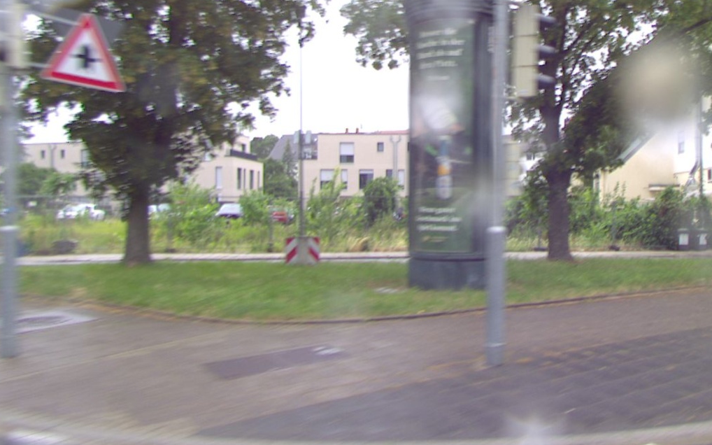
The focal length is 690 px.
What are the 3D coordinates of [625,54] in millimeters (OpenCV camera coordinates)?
(5508, -3299, 13519)

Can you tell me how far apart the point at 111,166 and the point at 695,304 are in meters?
10.7

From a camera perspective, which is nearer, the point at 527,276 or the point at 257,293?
the point at 257,293

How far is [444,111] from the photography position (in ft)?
33.8

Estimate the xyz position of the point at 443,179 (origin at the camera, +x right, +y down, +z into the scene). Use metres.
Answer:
(1.34, -0.63, 10.33)

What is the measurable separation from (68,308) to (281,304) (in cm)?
298

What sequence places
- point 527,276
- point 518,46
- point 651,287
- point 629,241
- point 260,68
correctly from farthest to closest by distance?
point 629,241 > point 260,68 > point 527,276 > point 651,287 > point 518,46

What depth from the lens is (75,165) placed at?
14612 mm

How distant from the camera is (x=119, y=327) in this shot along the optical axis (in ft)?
27.3

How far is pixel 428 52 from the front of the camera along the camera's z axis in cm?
1039

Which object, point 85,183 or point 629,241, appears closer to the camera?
point 85,183

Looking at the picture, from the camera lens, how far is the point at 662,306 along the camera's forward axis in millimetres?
8882

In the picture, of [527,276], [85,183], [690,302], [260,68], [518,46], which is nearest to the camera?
[518,46]

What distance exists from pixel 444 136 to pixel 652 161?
3437cm

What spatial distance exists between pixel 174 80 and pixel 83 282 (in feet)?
12.2

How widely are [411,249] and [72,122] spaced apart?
7463 mm

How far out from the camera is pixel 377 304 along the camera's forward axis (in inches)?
334

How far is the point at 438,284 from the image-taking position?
33.9 feet

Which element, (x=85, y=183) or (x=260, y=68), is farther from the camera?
(x=85, y=183)

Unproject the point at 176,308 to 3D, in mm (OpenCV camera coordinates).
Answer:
(-2186, 1030, 9070)

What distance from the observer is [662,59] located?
16.1 metres

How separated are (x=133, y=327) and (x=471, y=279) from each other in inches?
181

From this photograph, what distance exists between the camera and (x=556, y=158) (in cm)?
1405
